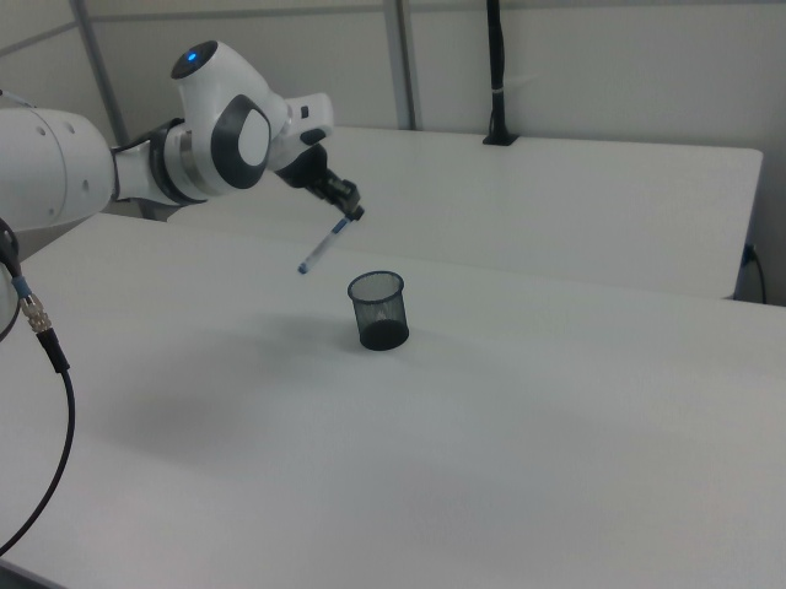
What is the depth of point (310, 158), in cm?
101.7
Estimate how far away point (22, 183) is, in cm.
63.1
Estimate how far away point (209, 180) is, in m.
0.879
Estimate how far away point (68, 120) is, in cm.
68.4
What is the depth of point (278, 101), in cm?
96.1
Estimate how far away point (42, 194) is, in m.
0.650
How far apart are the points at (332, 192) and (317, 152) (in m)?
0.068
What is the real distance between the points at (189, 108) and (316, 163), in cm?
20.5
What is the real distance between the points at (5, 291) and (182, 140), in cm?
35.9
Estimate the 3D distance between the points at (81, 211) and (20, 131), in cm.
9.2
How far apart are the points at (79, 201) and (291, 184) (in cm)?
39.1
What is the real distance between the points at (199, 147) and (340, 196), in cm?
24.4
